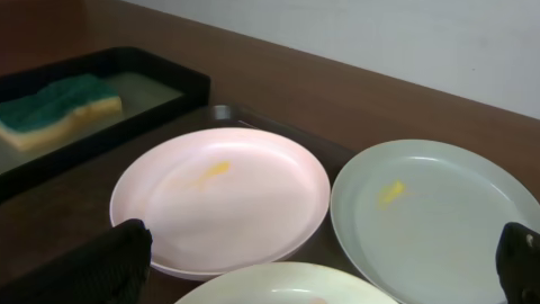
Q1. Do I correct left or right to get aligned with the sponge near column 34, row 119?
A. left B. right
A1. A.

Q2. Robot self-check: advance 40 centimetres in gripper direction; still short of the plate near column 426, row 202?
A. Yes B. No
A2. B.

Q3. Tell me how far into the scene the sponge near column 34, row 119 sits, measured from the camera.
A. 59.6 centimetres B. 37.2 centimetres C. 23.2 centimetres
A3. B.

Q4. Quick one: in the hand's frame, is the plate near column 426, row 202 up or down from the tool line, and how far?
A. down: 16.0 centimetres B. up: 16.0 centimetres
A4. A.

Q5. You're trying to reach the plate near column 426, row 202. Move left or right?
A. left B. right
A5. B.

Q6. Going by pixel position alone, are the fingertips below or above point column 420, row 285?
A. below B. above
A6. B.

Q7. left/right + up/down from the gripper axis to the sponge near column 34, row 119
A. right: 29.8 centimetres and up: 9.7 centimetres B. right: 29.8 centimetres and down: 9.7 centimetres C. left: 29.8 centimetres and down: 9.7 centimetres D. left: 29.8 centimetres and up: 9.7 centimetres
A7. C.

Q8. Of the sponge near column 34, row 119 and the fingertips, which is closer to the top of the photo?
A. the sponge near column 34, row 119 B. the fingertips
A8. A.

